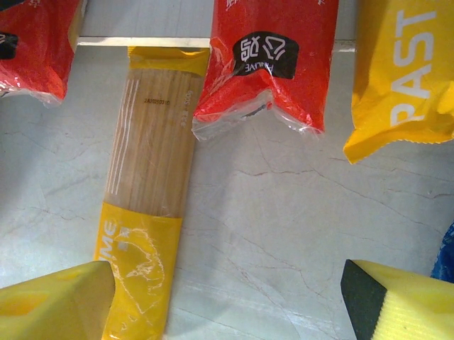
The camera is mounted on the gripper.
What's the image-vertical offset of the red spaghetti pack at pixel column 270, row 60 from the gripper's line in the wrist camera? Up 61 millimetres.
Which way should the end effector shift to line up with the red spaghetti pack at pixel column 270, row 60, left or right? Right.
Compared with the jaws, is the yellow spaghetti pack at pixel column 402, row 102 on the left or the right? Right.
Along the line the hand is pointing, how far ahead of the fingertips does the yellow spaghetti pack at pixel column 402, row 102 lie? 62 millimetres.
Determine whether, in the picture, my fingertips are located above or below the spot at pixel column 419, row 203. Below.
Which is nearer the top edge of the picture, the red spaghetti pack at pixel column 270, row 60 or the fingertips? The red spaghetti pack at pixel column 270, row 60.
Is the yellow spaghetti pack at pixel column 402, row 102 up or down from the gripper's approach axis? Up.
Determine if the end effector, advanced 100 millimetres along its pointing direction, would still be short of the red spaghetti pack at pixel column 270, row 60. No.
